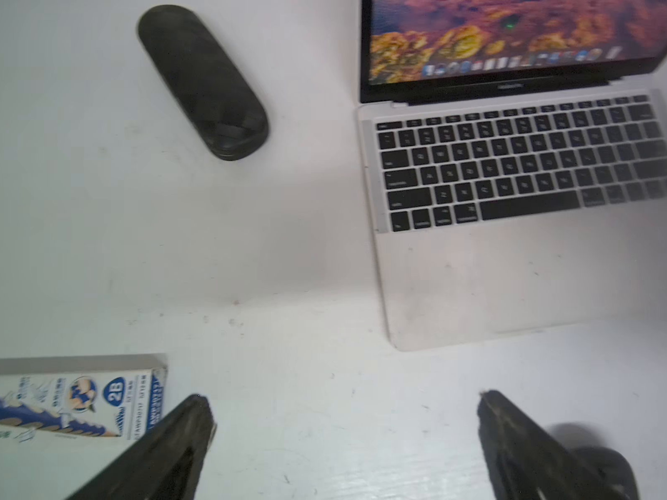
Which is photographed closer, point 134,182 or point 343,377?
point 343,377

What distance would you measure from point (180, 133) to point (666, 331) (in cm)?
46.1

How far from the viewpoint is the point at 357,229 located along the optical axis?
25.2cm

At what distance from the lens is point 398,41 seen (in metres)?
0.225

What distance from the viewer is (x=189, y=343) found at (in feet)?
0.779

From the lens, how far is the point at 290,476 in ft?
0.705

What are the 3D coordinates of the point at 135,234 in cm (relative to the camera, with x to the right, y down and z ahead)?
(-17.5, -1.3, 25.8)

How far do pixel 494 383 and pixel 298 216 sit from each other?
209mm

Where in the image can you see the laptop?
(514,173)

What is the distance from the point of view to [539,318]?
0.745ft

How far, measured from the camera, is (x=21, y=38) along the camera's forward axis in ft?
1.000

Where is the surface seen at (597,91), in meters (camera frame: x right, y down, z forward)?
(0.261, -0.146, 0.263)

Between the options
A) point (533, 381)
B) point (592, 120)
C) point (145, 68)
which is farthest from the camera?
point (145, 68)

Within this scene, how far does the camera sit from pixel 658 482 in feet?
0.670

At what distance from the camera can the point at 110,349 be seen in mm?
239

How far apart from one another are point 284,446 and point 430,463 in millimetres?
113

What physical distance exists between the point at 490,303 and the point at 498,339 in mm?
28

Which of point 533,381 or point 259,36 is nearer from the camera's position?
point 533,381
